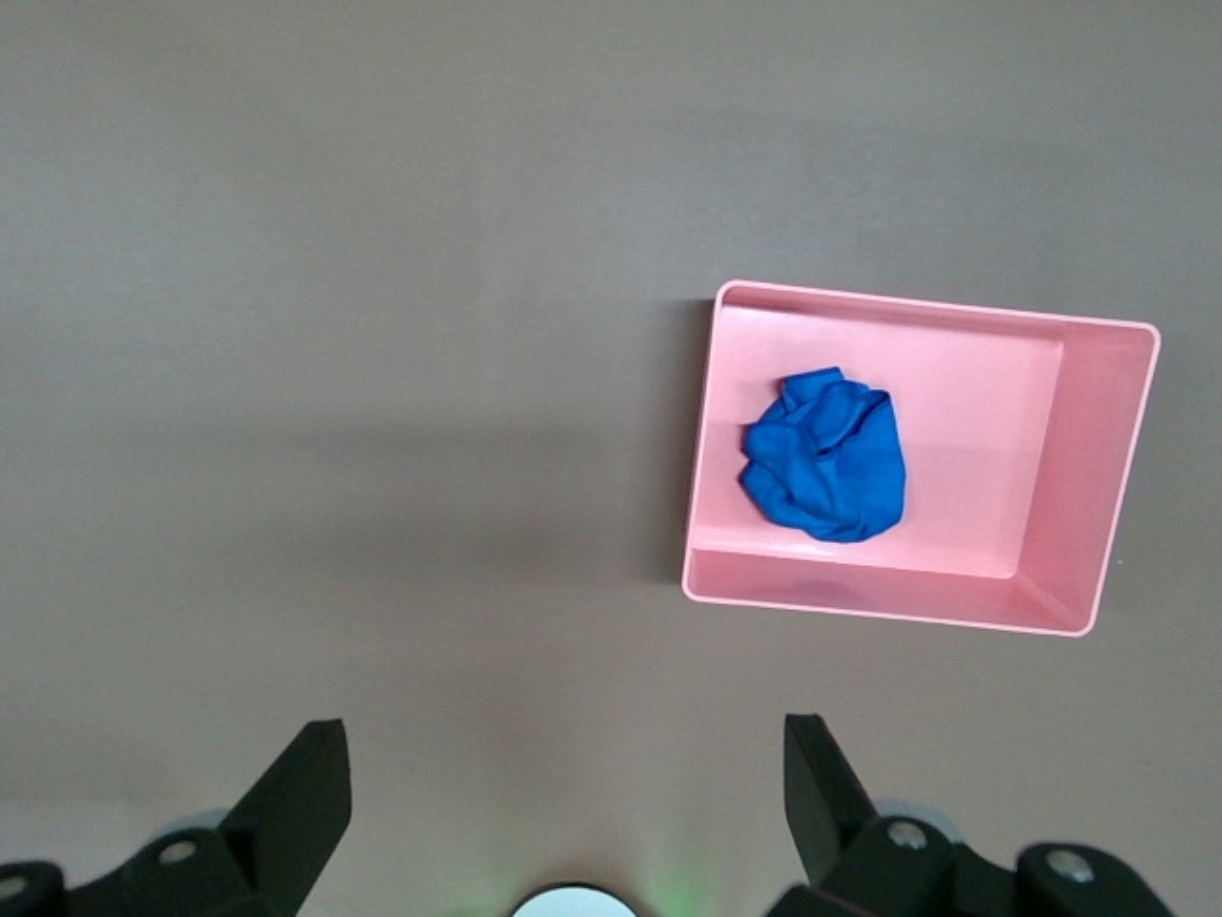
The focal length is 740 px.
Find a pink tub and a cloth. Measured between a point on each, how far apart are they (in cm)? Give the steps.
Pink tub: pixel (1020, 405), depth ~ 63.2 cm
Cloth: pixel (825, 472), depth ~ 61.7 cm
Gap across the image ~ 18.2 cm
Depth gap = 63.2 - 61.7 = 1.5 cm
Total distance = sqrt(gap across the image**2 + depth gap**2) = sqrt(18.2**2 + 1.5**2) = 18.3 cm
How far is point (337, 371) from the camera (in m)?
0.641
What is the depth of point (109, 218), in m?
0.621
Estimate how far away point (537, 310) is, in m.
0.627
